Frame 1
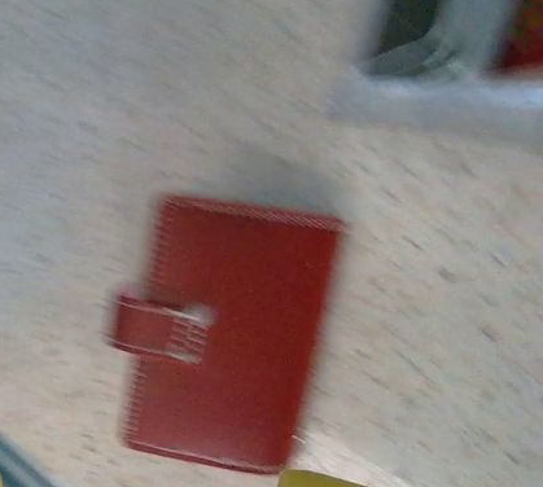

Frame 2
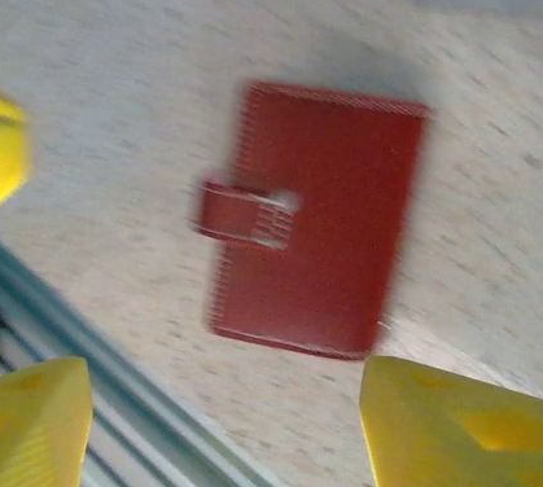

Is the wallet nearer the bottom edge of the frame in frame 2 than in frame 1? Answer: No.
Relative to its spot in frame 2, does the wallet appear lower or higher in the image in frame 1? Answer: Lower.
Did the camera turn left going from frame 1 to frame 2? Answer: Yes.
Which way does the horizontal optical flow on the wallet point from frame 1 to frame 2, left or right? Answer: Right.
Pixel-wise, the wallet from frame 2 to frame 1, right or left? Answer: Left.
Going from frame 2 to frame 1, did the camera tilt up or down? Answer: Up.
